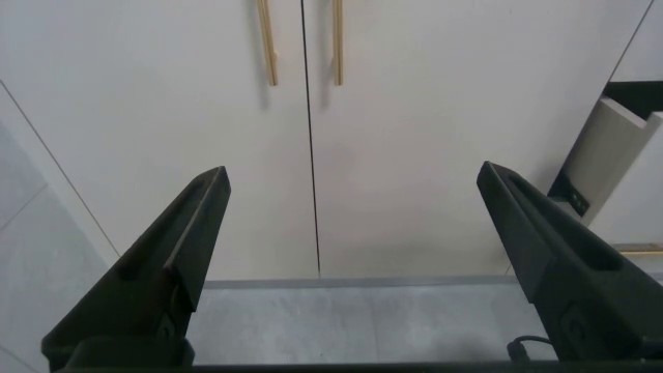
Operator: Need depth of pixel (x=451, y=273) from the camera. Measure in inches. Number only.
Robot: 26.1
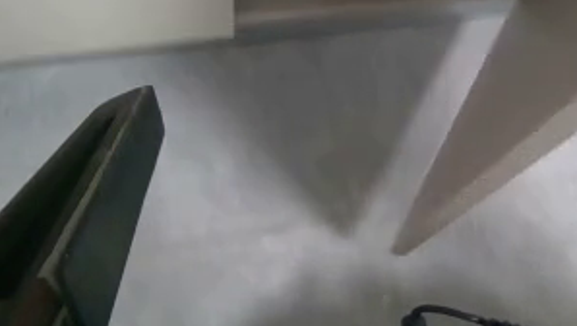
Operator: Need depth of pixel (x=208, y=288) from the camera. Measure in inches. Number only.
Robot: 29.8
